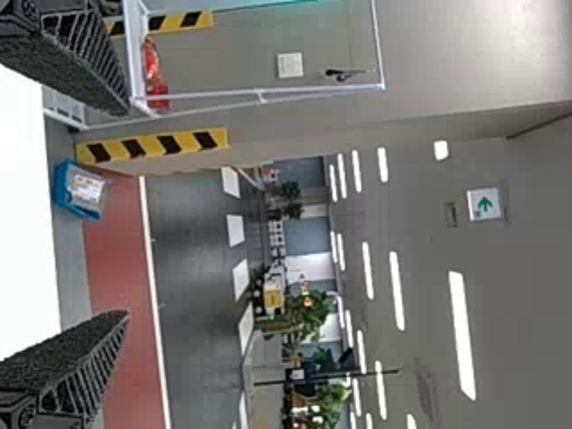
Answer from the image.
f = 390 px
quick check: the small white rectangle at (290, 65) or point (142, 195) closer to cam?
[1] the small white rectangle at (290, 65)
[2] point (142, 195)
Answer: 1
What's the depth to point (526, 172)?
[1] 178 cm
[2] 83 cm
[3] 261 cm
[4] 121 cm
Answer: 3
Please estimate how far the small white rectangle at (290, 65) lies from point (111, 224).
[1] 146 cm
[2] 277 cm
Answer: 1
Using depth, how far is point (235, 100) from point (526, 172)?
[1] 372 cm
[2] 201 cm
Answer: 2
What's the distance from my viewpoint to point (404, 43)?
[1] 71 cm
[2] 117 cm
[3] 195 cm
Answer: 3
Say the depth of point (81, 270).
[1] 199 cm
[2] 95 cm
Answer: 1
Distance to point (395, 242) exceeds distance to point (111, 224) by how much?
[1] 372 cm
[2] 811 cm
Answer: 1
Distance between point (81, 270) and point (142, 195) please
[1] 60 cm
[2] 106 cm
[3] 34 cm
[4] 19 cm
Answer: 2
